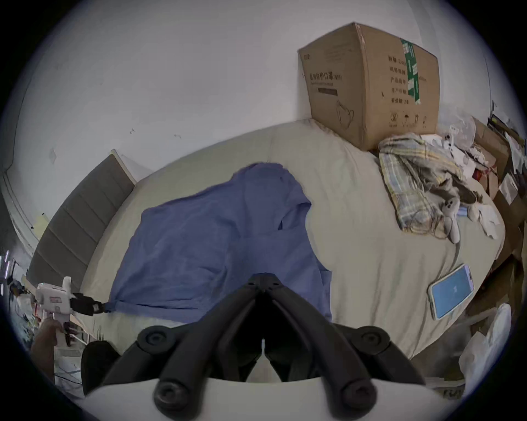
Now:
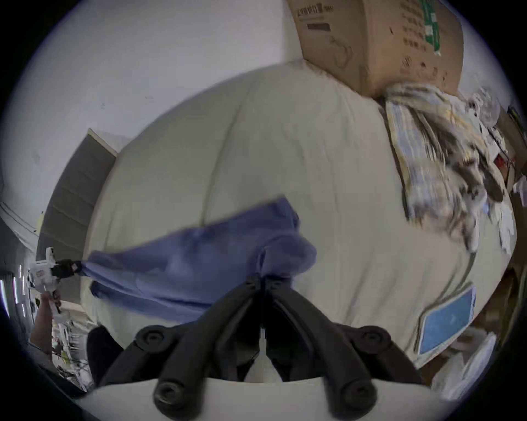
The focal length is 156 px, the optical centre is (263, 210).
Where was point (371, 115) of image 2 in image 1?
[369, 164]
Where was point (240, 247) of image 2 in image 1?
[288, 257]
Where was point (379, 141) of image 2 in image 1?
[375, 183]
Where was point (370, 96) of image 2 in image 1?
[368, 150]
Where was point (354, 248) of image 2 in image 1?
[368, 251]
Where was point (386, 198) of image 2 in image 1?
[384, 219]
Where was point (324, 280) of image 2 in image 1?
[352, 274]
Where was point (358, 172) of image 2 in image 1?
[363, 205]
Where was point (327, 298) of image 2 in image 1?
[356, 286]
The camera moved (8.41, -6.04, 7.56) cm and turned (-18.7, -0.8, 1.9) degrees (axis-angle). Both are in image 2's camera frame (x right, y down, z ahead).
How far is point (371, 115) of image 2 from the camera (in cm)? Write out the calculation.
Match in image 1: (369, 164)
Lens distortion: too large to triangulate
Estimated depth ≈ 26.5 cm
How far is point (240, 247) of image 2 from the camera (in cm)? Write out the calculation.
Match in image 1: (288, 257)
Lens distortion: small
With the camera's turn undone = (288, 257) rotated by (18.7, 0.8, -1.9) degrees = (290, 204)
Shift in x = 290 − 240 = 50 px
Pixels from centre = 290 − 263 = 27 px
Depth = (focal length × move right − pixels from centre × move ahead) ÷ shift = (156 × 8.41 − 27 × 7.56) ÷ 50 = (1311.96 − 204.12) ÷ 50 = 1107.84 ÷ 50 = 22.2 cm
